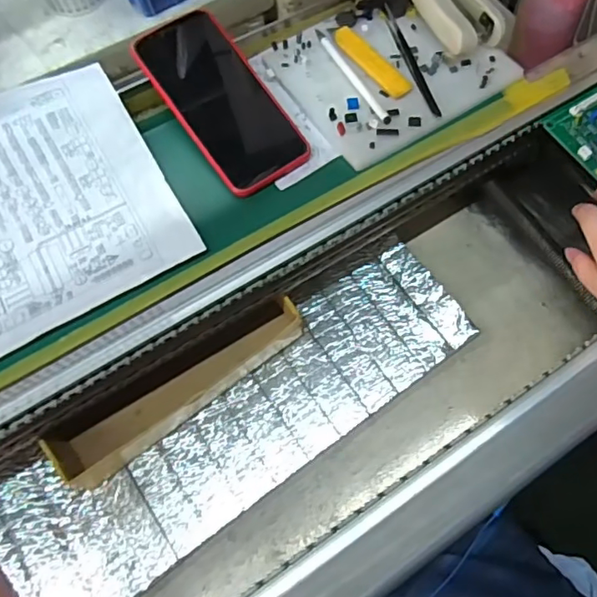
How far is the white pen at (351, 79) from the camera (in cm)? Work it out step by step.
Edge pixels: (317, 28), (388, 124)
Real size across the view ≈ 10.5 cm
Apparent size = sqrt((388 - 317)^2 + (124 - 28)^2) = 119 px
Focal length ≈ 540 px
Depth = focal length * real size / apparent size = 540 * 10.5 / 119 = 47.6 cm
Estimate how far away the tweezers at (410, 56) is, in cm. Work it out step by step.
Edge pixels: (383, 7), (438, 117)
Real size across the view ≈ 11.1 cm
Apparent size = sqrt((438 - 383)^2 + (117 - 7)^2) = 123 px
Depth = focal length * real size / apparent size = 540 * 11.1 / 123 = 48.7 cm
